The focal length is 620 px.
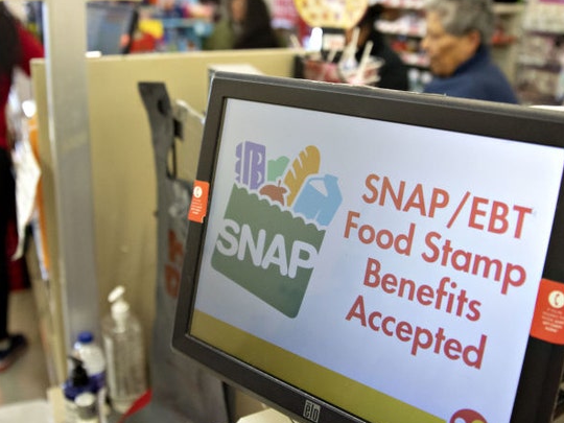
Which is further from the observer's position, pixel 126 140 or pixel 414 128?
pixel 126 140

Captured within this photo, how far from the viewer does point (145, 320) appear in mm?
1980

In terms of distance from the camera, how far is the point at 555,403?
24.2 inches

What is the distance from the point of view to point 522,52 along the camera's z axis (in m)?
4.37

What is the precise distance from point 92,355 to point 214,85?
879 mm

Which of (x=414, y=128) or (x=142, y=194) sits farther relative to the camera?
(x=142, y=194)

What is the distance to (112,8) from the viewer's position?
2.60 m

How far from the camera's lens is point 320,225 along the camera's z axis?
2.54 feet

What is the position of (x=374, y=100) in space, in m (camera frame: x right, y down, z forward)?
(0.11, -0.13, 0.72)

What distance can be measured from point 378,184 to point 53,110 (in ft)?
3.29

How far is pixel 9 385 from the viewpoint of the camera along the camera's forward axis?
105 inches

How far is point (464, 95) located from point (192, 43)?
185 inches

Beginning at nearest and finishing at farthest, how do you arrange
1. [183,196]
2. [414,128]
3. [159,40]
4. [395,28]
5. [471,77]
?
[414,128]
[183,196]
[471,77]
[159,40]
[395,28]

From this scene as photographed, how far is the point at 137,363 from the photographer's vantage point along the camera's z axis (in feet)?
5.81

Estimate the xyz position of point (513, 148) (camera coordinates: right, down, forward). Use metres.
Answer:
(0.23, -0.06, 0.63)

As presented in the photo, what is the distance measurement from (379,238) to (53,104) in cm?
102

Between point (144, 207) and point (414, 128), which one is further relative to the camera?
point (144, 207)

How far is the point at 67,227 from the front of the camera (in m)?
1.54

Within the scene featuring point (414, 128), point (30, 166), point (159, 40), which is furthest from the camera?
point (159, 40)

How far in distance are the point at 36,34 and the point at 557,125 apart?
328 centimetres

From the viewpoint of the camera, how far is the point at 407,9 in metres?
5.51

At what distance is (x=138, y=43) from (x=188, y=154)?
86.2 inches

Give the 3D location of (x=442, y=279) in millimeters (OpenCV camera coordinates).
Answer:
(177, 75, 683)
